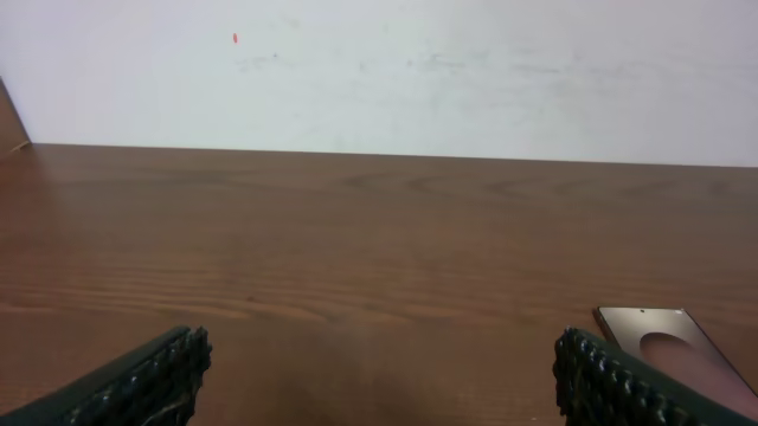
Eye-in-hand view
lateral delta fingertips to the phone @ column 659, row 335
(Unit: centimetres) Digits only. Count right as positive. 23.2
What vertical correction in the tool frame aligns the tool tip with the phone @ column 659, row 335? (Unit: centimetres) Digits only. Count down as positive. 16.0
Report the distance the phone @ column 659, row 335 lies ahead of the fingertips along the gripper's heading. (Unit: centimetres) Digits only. 17.1
